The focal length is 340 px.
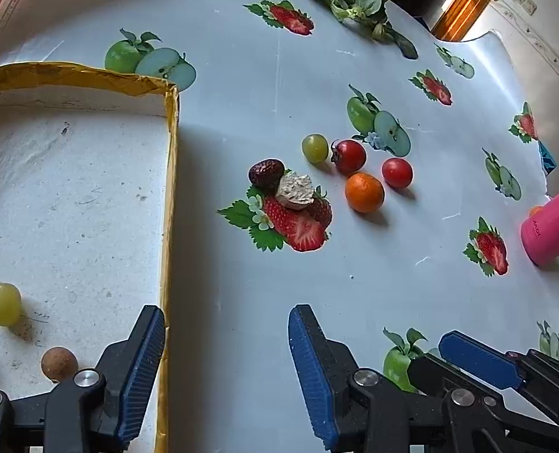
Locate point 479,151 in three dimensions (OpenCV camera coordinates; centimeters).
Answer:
(30.7, -11.0, 44.0)

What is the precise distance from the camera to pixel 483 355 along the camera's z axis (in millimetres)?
158

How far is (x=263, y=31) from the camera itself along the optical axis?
0.337 metres

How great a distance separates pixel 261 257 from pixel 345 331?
82mm

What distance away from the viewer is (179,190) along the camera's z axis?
0.786 ft

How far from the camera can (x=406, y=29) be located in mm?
503

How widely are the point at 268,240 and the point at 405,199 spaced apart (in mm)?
165

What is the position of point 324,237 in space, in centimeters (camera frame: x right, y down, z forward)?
(3.6, 0.9, 26.9)

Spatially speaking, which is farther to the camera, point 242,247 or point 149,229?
point 242,247

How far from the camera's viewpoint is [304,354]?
0.318ft

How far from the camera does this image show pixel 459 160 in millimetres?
405

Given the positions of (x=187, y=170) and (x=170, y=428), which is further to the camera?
(x=187, y=170)

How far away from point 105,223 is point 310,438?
19.7 centimetres

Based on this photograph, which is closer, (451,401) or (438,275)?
(451,401)

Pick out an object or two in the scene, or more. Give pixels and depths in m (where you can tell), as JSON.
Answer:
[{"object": "brown round fruit", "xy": [59, 364], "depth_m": 0.137}, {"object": "pale slice", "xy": [296, 189], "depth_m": 0.263}, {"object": "green grape", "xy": [3, 303], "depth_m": 0.137}, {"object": "yellow-rimmed tray", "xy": [165, 218]}, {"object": "dark date", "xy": [268, 173], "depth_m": 0.256}]

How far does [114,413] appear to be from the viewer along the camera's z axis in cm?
6.4

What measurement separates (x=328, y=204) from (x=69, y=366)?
0.228m

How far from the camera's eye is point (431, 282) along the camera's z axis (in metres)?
0.287
